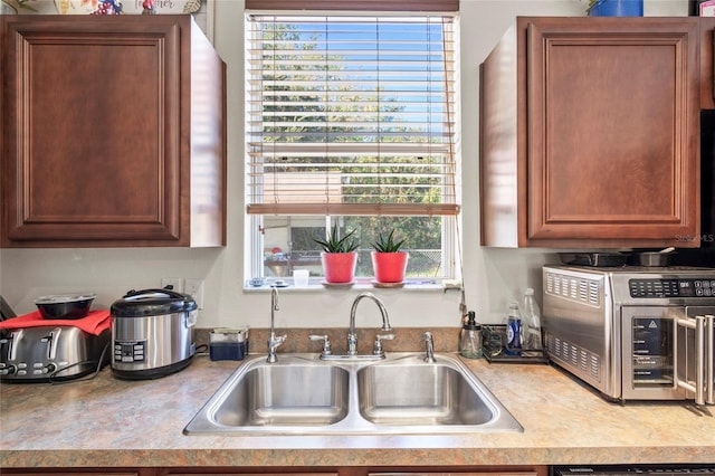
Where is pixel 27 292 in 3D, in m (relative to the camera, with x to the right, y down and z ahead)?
(-1.45, 0.24, 1.57)

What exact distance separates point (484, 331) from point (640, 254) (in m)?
0.65

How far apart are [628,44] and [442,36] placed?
74 cm

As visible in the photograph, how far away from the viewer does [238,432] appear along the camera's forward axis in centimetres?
93

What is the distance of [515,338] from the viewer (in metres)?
1.48

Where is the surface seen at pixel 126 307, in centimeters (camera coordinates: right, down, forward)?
(-82, 25, 126)

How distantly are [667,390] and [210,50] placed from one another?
1.97 metres

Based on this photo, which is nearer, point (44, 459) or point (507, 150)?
point (44, 459)

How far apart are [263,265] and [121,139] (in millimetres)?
774

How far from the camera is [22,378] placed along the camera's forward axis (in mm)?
1239

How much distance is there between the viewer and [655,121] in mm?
1219

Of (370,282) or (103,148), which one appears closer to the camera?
(103,148)

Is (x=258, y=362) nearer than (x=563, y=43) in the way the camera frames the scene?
No

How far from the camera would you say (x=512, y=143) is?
1268mm

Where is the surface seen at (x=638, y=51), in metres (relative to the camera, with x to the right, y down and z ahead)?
(0.97, -0.64, 1.22)

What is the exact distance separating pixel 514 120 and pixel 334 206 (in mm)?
808

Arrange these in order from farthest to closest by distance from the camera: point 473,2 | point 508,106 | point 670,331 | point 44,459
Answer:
1. point 473,2
2. point 508,106
3. point 670,331
4. point 44,459

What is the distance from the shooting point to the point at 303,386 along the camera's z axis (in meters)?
1.43

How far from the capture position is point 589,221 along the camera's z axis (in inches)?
48.1

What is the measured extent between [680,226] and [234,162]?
1734 millimetres

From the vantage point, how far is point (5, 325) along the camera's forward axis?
4.15 ft

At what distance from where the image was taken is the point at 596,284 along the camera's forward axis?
3.75 ft

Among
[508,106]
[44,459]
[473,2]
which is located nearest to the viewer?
[44,459]
